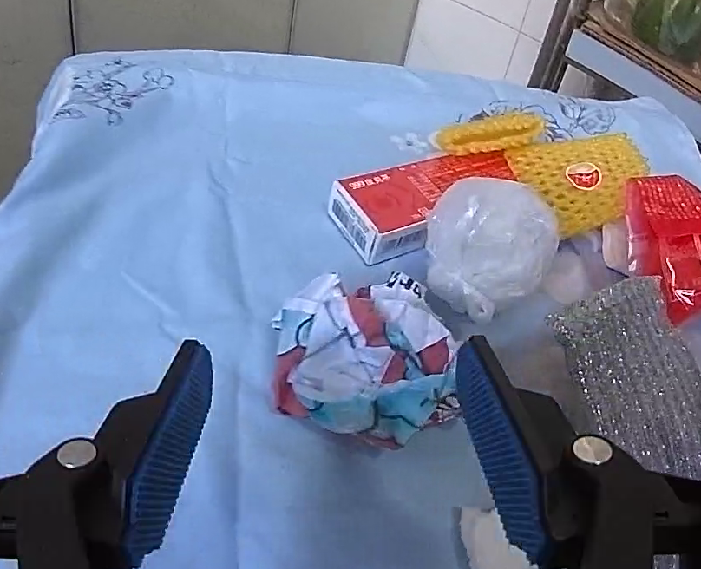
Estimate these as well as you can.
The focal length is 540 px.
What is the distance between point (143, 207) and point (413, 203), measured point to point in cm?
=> 13.3
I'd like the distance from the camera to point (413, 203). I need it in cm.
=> 25.4
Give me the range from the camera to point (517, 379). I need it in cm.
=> 22.7
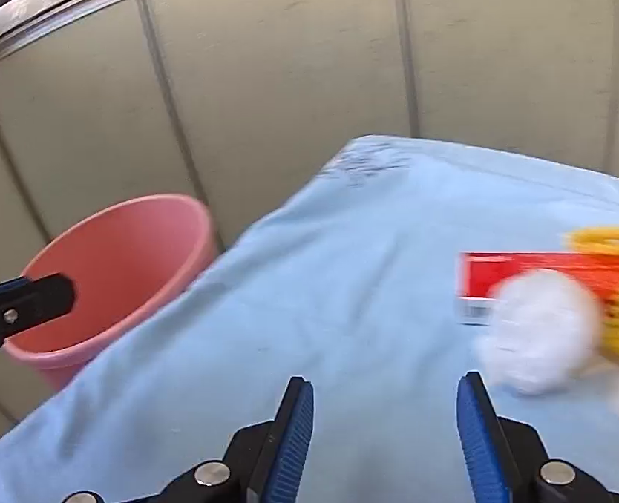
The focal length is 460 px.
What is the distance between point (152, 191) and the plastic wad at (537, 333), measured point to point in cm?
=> 76.0
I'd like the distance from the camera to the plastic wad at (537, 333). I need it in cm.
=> 17.6
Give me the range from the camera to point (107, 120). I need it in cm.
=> 72.6
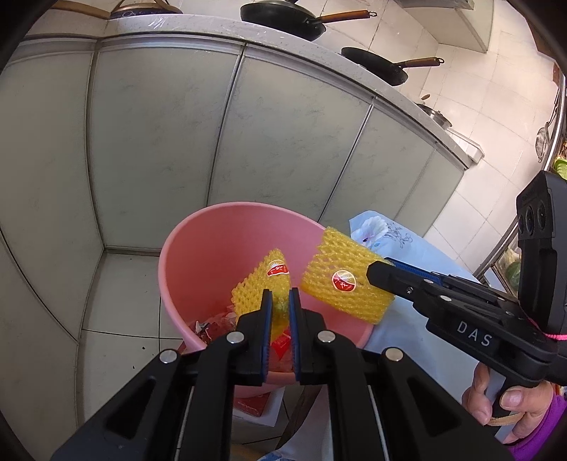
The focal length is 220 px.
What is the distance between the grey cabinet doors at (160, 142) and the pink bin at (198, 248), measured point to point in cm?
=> 38.6
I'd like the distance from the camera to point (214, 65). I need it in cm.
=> 36.0
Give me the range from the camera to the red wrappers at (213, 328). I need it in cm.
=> 32.0
